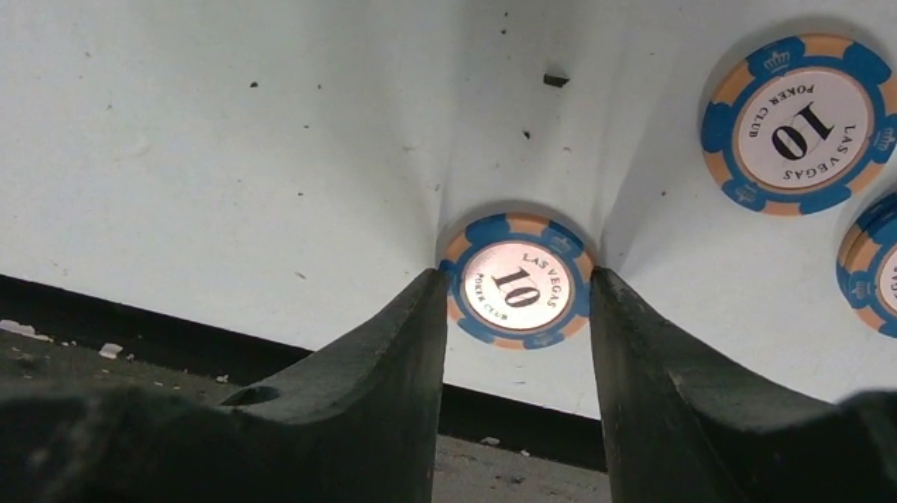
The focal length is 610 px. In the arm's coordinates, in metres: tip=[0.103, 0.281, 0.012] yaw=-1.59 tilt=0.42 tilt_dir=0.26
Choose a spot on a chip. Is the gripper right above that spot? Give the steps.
Chip: pixel (800, 131)
Going straight down, the gripper lands at: (519, 282)
Error right in the picture ≈ 0.059 m
Error up in the picture ≈ 0.041 m
Picture right, in the arm's axes = (cos(yaw), sin(yaw)) = (cos(-1.59), sin(-1.59)) = (-0.019, -1.000)
Picture up, in the arm's axes = (-sin(yaw), cos(yaw)) = (1.000, -0.019)
Move = error right × picture right + error up × picture up = 0.059 × (-0.019, -1.000) + 0.041 × (1.000, -0.019) = (0.040, -0.060) m
Goal = tip + move = (0.103, 0.281) + (0.040, -0.060) = (0.143, 0.221) m
Distance to move = √(0.040² + (-0.060)²) = 0.072 m
Lined up (within 0.02 m)? 0.072 ≥ 0.02, so no
